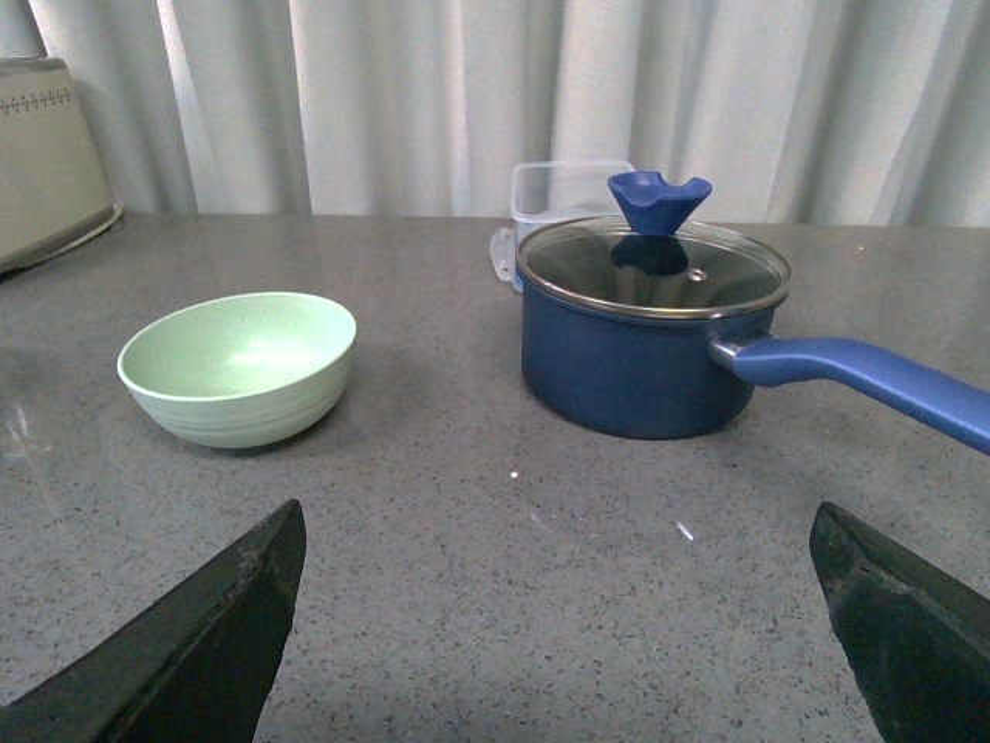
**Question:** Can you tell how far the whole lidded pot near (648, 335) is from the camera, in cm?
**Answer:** Its depth is about 33.7 centimeters.

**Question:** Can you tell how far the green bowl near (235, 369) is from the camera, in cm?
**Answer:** Its depth is about 42.5 centimeters.

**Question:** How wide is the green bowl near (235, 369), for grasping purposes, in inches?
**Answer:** It's about 4.6 inches across.

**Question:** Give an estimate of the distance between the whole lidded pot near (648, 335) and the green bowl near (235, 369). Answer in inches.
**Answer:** Just about 11.0 inches.

